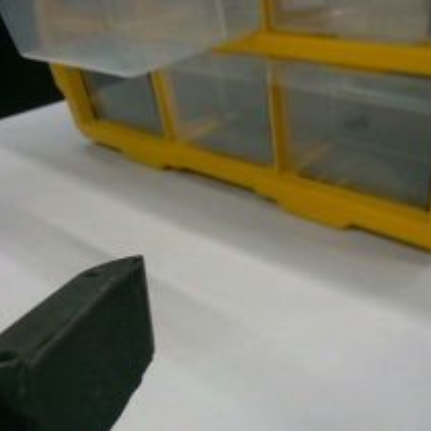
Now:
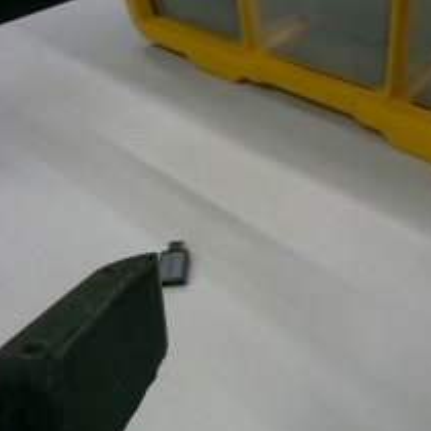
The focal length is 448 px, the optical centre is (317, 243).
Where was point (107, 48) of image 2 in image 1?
[53, 147]
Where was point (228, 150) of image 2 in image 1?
[145, 221]
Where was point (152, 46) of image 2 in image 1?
[93, 144]
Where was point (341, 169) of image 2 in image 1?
[240, 231]
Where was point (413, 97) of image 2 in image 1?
[300, 171]
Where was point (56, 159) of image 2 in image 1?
out of view
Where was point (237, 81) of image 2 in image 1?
[161, 168]
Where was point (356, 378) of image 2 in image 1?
[225, 390]
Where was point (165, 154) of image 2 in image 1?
[88, 227]
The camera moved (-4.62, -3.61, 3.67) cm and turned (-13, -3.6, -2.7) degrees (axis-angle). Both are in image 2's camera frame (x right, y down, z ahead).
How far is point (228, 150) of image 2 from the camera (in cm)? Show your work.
Match in image 1: (145, 221)
Lens distortion: small
With the camera's turn undone = (145, 221) rotated by (13, 3.6, 2.7) degrees = (174, 110)
Disparity in x = 174 - 228 = -54 px
Pixels from centre = 174 - 317 = -143 px
Depth = (focal length * move right - pixels from centre * move ahead) / disparity = (448 * (-4.62) - (-143) * 3.67) / (-54) = (-2069.76 - (-524.81)) / (-54) = -1544.95 / (-54) = 28.6 cm
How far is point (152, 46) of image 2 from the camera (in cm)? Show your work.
Match in image 1: (93, 144)
Lens distortion: small
With the camera's turn undone = (93, 144) rotated by (13, 3.6, 2.7) degrees = (118, 24)
Disparity in x = 118 - 152 = -34 px
Pixels from centre = 118 - 317 = -199 px
Depth = (focal length * move right - pixels from centre * move ahead) / disparity = (448 * (-4.62) - (-199) * 3.67) / (-34) = (-2069.76 - (-730.33)) / (-34) = -1339.43 / (-34) = 39.4 cm
